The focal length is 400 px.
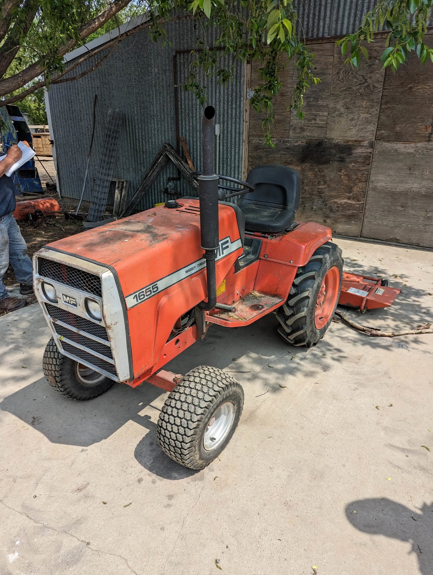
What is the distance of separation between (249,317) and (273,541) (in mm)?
1465

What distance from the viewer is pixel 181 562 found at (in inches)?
78.5

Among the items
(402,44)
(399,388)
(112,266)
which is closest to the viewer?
(112,266)

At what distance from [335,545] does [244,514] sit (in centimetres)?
49

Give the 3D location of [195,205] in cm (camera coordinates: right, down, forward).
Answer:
(-17, -64, 312)

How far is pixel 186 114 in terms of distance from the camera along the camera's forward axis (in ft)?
24.9

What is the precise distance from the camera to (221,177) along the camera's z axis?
2.63 metres

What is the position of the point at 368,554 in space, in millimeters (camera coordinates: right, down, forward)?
(773, 1359, 2020)

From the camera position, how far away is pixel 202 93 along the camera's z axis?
6.09 meters

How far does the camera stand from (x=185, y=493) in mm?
2361

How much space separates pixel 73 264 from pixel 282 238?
1935 millimetres

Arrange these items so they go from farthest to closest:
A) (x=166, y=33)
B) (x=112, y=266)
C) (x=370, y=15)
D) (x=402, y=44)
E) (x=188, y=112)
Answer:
1. (x=188, y=112)
2. (x=166, y=33)
3. (x=370, y=15)
4. (x=402, y=44)
5. (x=112, y=266)

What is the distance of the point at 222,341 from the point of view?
393 centimetres

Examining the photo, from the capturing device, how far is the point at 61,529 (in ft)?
7.09

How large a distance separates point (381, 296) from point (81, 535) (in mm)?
3579

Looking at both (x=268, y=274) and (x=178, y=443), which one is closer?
(x=178, y=443)

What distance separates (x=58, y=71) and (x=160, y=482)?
16.0 feet

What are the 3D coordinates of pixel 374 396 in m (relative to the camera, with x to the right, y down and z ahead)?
(1.25, 0.86, 3.15)

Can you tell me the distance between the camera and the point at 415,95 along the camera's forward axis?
582 cm

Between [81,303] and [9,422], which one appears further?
[9,422]

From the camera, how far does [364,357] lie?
3670mm

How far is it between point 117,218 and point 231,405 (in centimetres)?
666
